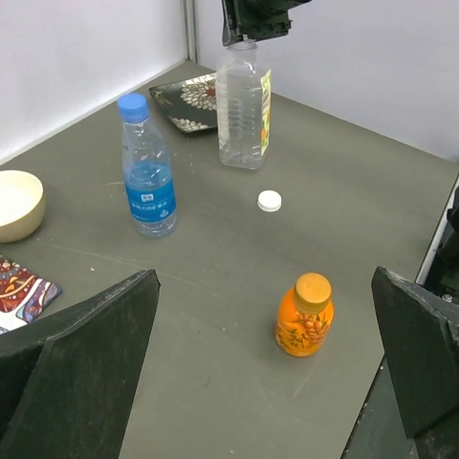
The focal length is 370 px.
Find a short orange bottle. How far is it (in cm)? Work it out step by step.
Location: (304, 320)
Edge pixels: (279, 306), (330, 323)
Size in pixels = sqrt((330 - 279)^2 + (323 - 306)^2) = 54 px
Actual size ≈ 6.0 cm
Distance = focal length * actual size / size in pixels = 370 * 6.0 / 54 = 41.1 cm
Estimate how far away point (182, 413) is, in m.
0.418
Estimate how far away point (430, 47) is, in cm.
68.6
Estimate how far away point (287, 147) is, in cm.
74.8
